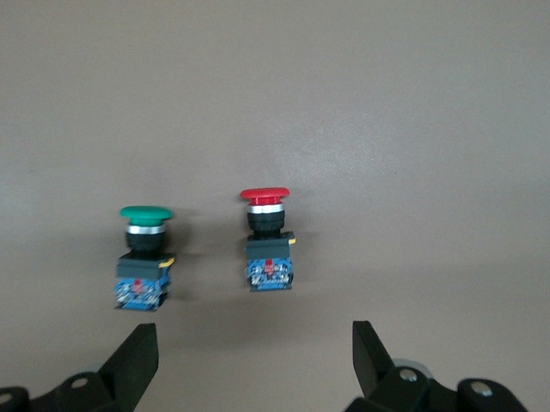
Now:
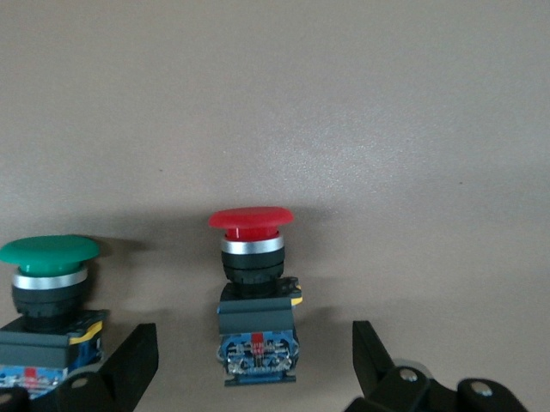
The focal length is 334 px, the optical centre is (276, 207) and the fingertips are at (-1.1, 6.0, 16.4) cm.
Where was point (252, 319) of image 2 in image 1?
[265, 251]
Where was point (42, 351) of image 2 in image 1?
[144, 270]
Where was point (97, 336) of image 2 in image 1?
[171, 266]
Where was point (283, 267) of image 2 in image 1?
[284, 222]
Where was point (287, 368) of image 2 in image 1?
[286, 281]
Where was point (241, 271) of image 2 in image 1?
[259, 223]
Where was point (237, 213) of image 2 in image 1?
[256, 190]
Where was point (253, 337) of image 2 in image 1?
[266, 262]
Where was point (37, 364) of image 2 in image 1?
[142, 277]
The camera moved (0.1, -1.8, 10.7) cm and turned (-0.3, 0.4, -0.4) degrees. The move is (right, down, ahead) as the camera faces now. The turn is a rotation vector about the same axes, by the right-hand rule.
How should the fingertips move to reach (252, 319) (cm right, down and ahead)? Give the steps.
Same point in image 1: (265, 251)
Lens distortion: small
Corrected for the turn = (265, 251) rotated by (0.3, -0.4, 0.4) degrees = (262, 249)
Disparity in y = 249 - 319 = -70 px
Pixels from centre = 249 - 207 = 42 px
Depth = (focal length * move down - pixels from centre * move ahead) / disparity = (334 * (-1.8) - 42 * 10.7) / (-70) = (-601.2 - 449.4) / (-70) = -1050.6 / (-70) = 15.0 cm
Right of the camera = (x - centre x) * depth / focal length = (252 - 276) * 15.0 / 334 = -1.1 cm
Down from the camera = (y - centre y) * depth / focal length = (319 - 207) * 15.0 / 334 = 5.0 cm
From the fingertips = (right, down, depth) - fingertips = (-1.1, 5.0, 15.0) - (-1.1, 6.0, 16.4) = (0.0, -1.0, -1.4) cm
If I closed now, would that point be between the fingertips? maybe
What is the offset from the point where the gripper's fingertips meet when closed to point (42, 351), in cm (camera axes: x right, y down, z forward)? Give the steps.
Same point in image 1: (144, 270)
Lens distortion: small
Corrected for the turn = (144, 270) rotated by (0.3, -0.4, 0.4) degrees = (141, 267)
Disparity in x = 141 - 42 = 99 px
Pixels from centre = 141 - 276 = -135 px
Depth = (focal length * move right - pixels from centre * move ahead) / disparity = (334 * 0.1 - (-135) * 10.7) / 99 = (33.4 - (-1444.5)) / 99 = 1477.9 / 99 = 14.9 cm
Right of the camera ~ -10.6 cm
Down from the camera ~ 6.5 cm
From the fingertips = (right, down, depth) - fingertips = (-10.6, 6.5, 14.9) - (-1.1, 6.0, 16.4) = (-9.5, 0.5, -1.5) cm
If I closed now, would that point be between the fingertips? no
